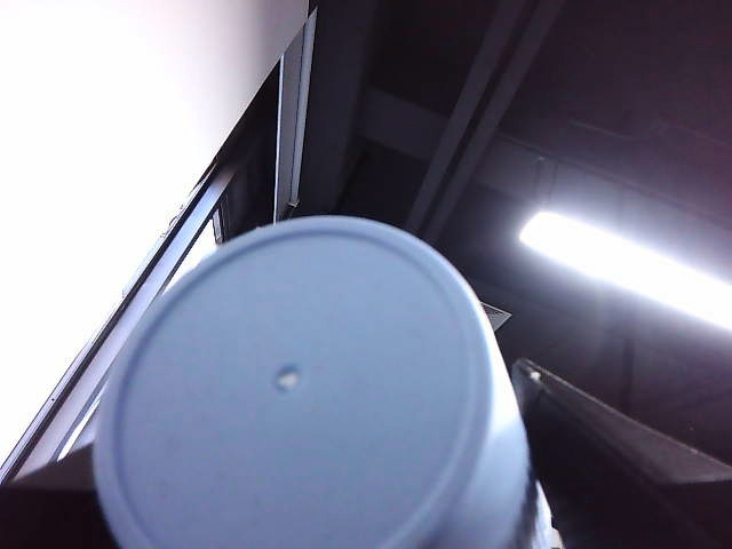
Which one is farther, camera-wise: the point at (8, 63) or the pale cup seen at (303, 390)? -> point at (8, 63)
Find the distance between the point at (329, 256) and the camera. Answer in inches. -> 3.6
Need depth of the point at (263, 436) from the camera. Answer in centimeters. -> 7.8
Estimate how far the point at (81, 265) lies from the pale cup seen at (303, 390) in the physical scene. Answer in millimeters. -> 1263
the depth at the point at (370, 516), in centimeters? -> 7.0
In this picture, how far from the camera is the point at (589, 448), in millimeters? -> 104
